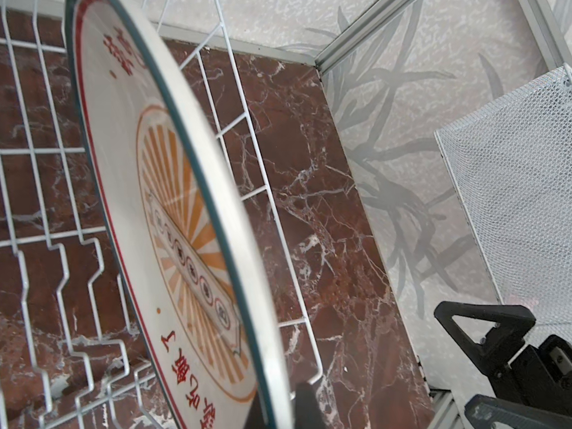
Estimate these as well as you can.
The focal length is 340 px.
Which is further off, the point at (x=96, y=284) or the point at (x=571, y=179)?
point at (x=571, y=179)
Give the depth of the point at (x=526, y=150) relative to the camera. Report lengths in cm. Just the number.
54.1
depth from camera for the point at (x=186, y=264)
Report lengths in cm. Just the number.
14.2
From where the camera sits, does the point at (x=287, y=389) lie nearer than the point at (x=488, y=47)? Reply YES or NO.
YES
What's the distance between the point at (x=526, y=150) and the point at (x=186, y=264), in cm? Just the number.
59.6
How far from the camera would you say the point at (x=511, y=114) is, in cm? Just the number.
53.9
